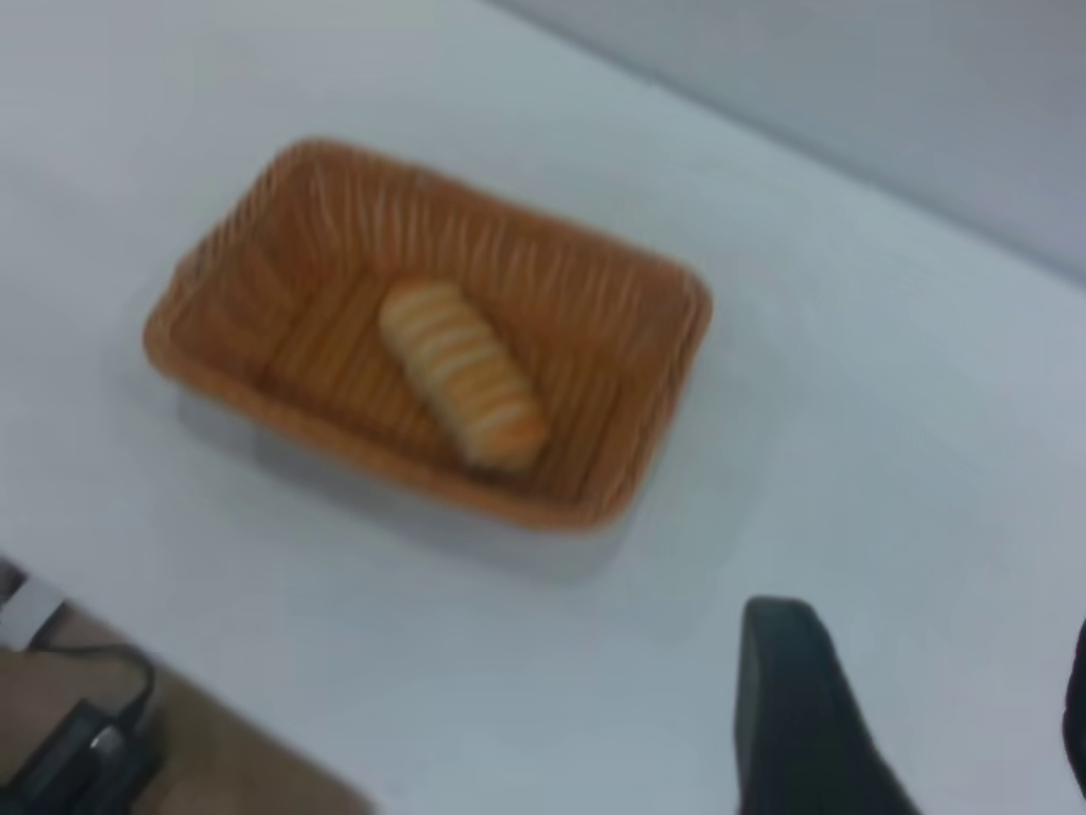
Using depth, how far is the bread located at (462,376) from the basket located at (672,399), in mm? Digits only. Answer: 127
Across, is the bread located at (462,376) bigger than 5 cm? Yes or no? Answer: yes
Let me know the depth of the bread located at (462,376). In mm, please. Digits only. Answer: 615
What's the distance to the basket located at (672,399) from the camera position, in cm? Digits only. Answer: 58.0
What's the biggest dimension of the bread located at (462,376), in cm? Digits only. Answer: 14.6
